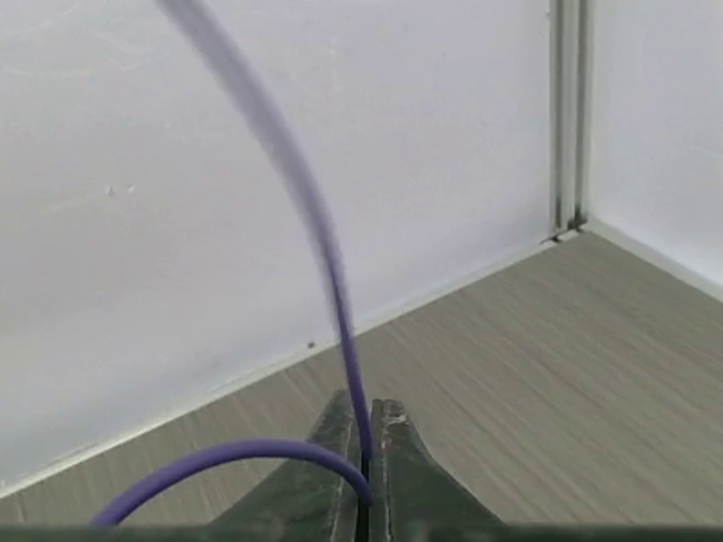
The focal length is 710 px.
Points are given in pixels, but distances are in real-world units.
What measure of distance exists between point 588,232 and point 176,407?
432 millimetres

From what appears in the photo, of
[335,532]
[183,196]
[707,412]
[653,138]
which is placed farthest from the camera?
[653,138]

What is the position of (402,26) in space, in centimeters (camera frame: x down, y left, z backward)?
(-20.0, -3.4, -60.0)

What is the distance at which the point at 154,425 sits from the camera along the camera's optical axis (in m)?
0.567

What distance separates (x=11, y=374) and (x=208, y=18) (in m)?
0.318

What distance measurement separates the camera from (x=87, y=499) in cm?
51.2

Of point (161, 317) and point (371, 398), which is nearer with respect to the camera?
point (371, 398)

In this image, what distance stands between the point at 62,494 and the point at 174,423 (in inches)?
3.81

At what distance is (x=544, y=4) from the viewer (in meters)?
0.654

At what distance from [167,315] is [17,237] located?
0.134 m

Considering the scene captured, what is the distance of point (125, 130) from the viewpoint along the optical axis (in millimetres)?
534

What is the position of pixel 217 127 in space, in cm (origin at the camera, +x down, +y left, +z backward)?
(-11.1, 11.2, -56.4)

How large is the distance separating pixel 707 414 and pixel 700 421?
0.033ft

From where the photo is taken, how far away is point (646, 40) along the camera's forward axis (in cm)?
61.1

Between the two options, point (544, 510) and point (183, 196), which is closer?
point (544, 510)

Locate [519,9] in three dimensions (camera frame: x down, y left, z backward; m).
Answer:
(-0.230, -0.140, -0.644)

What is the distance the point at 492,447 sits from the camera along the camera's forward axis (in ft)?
1.607

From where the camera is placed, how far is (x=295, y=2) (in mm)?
554

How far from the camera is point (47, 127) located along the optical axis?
509 millimetres

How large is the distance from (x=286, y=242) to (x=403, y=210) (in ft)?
0.391

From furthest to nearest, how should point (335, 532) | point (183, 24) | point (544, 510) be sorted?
point (183, 24) → point (544, 510) → point (335, 532)

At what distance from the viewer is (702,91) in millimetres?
576
